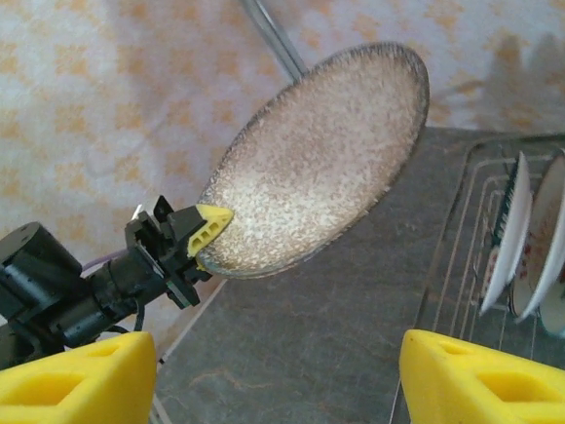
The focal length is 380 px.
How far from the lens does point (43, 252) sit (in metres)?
0.324

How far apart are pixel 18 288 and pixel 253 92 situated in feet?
1.956

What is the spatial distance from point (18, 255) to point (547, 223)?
0.490 meters

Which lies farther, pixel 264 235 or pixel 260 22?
pixel 260 22

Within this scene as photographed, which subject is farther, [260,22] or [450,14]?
[260,22]

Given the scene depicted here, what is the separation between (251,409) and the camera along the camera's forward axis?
0.569m

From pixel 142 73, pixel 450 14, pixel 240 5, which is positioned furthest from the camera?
pixel 240 5

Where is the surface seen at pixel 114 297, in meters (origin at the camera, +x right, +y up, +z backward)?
(-0.158, -0.081, -0.356)

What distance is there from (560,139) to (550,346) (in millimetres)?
233

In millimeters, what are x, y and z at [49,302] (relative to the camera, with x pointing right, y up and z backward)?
(-207, -80, -332)

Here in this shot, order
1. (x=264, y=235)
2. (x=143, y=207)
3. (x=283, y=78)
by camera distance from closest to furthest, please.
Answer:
(x=264, y=235) → (x=143, y=207) → (x=283, y=78)

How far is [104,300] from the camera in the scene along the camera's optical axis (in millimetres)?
356

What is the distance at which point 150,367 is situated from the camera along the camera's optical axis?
3.56 inches

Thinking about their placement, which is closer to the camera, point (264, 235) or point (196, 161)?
point (264, 235)

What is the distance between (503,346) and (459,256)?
5.22 inches

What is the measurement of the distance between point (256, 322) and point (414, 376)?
60.6cm

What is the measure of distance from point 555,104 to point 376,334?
40.7cm

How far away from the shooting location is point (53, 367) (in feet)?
0.233

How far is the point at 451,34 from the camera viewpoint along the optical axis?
1.786 feet

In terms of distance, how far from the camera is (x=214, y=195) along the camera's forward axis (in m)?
0.440

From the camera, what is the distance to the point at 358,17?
2.052 ft

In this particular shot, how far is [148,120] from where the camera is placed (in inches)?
26.82

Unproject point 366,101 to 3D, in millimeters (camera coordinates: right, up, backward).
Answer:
(76, 99, -342)
